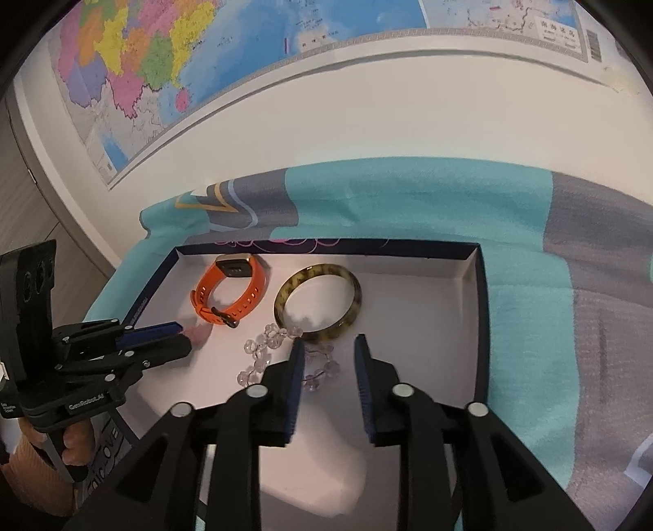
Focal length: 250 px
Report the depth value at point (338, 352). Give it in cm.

14.4 cm

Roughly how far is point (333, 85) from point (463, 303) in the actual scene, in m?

0.197 m

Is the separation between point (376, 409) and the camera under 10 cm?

Yes

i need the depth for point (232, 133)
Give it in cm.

23.4 cm

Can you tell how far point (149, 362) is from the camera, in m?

0.131 m

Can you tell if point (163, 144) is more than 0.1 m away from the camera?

Yes

